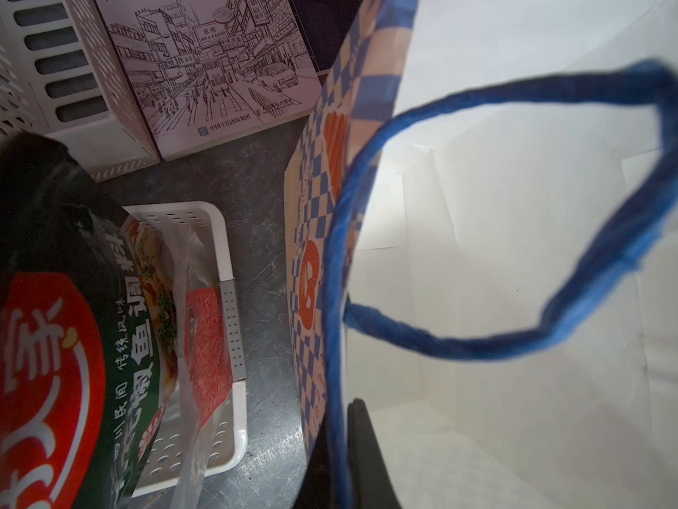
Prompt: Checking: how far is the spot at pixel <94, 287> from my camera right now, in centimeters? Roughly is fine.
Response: Maybe 13 centimeters.

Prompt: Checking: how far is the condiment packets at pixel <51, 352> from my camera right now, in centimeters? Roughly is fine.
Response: Maybe 11 centimeters.

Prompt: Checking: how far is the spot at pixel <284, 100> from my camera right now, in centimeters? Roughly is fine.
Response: Maybe 33 centimeters.

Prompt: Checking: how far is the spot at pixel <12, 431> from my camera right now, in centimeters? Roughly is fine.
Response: Maybe 9 centimeters.

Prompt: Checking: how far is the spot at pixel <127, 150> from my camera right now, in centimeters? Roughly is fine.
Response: Maybe 27 centimeters.

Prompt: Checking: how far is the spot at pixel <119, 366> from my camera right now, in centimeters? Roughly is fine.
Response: Maybe 15 centimeters.

